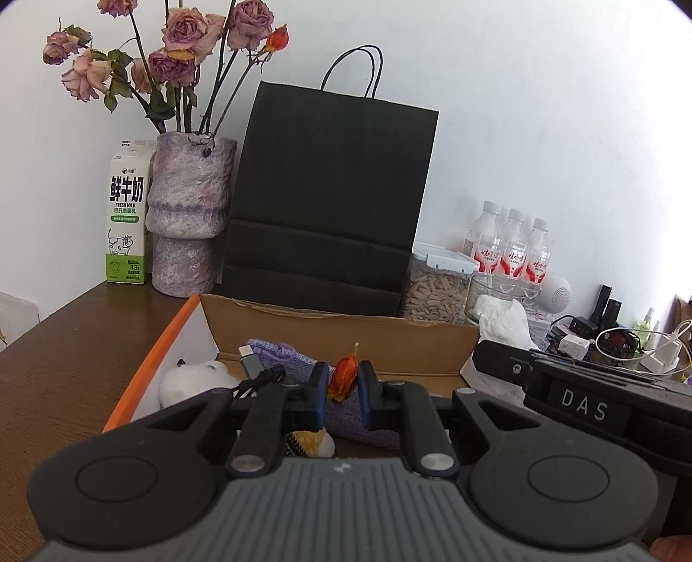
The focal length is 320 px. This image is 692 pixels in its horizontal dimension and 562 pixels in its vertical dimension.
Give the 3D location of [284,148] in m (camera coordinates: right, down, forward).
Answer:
(-0.079, -0.188, 0.398)

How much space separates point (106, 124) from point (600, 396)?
0.748 m

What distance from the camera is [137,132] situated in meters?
0.457

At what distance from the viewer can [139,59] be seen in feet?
1.066

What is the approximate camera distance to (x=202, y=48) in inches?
10.79

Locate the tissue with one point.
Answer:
(504, 318)

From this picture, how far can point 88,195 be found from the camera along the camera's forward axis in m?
0.479

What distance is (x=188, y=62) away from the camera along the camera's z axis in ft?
0.898

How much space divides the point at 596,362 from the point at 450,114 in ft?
1.821

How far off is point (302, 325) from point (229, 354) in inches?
3.43

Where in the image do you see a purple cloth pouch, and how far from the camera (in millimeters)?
[281,357], 201 millimeters

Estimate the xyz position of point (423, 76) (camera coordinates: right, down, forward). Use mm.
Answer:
(139, -371, 463)

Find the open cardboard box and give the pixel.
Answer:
(337, 335)

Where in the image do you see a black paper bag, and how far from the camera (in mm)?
(329, 208), 424 mm

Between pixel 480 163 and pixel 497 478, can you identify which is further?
pixel 480 163

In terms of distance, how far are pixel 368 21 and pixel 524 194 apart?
17.26 inches

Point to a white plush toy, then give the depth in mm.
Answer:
[195, 381], 181 mm

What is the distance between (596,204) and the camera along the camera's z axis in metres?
0.553

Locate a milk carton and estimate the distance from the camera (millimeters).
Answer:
(128, 212), 414 millimeters

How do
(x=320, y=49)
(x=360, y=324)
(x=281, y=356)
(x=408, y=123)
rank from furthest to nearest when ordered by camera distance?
(x=320, y=49) → (x=408, y=123) → (x=360, y=324) → (x=281, y=356)

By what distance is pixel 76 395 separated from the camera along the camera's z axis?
20.6cm

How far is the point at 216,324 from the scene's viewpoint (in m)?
0.314

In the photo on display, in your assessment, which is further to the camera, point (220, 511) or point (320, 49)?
point (320, 49)
